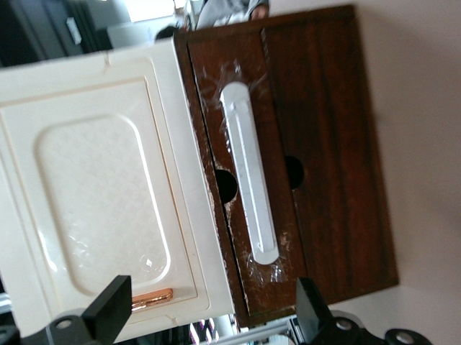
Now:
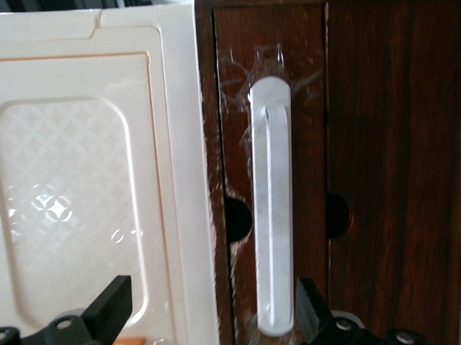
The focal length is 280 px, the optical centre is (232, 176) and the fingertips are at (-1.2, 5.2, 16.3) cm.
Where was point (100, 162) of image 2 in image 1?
[121, 161]
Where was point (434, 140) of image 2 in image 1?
[349, 109]
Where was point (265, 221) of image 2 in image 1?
[246, 182]
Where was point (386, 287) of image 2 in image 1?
[337, 216]
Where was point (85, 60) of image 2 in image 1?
[101, 89]
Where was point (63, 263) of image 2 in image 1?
[102, 241]
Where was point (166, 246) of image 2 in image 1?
[177, 214]
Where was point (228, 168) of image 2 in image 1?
[214, 149]
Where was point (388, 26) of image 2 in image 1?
[304, 40]
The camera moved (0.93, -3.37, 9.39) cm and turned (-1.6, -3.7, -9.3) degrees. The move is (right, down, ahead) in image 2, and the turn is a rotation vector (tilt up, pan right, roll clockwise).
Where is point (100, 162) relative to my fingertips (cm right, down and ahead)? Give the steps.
Same point in image 1: (121, 161)
Lens distortion: small
Corrected for the turn = (121, 161) rotated by (1.6, 3.7, 9.3) degrees = (145, 138)
Disparity in x = 145 − 100 = 45 px
Pixels from centre = 145 − 232 = -87 px
Depth = (focal length × move right − pixels from centre × move ahead) / disparity = (280 × 0.93 − (-87) × 9.39) / 45 = (260.4 − (-816.93)) / 45 = 1077.33 / 45 = 23.9 cm
Right of the camera = (x − centre x) × depth / focal length = (100 − 232) × 23.9 / 280 = -11.3 cm
Down from the camera = (y − centre y) × depth / focal length = (162 − 176) × 23.9 / 280 = -1.2 cm
From the fingertips = (right, down, depth) − fingertips = (-11.3, -1.2, 23.9) − (-1.2, 5.2, 16.3) = (-10.1, -6.4, 7.6) cm
Is that point where the fingertips would close? no
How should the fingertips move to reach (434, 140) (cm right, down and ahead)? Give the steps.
Same point in image 1: (349, 109)
Lens distortion: small
Corrected for the turn = (349, 109) rotated by (1.6, 3.7, 9.3) degrees = (382, 121)
Disparity in x = 382 − 434 = -52 px
Pixels from centre = 382 − 232 = 150 px
Depth = (focal length × move right − pixels from centre × move ahead) / disparity = (280 × 0.93 − 150 × 9.39) / (-52) = (260.4 − 1408.5) / (-52) = -1148.1 / (-52) = 22.1 cm
Right of the camera ≈ 16.1 cm
Down from the camera ≈ -2.9 cm
From the fingertips = (right, down, depth) − fingertips = (16.1, -2.9, 22.1) − (-1.2, 5.2, 16.3) = (17.3, -8.1, 5.8) cm
Is that point where the fingertips would close? no
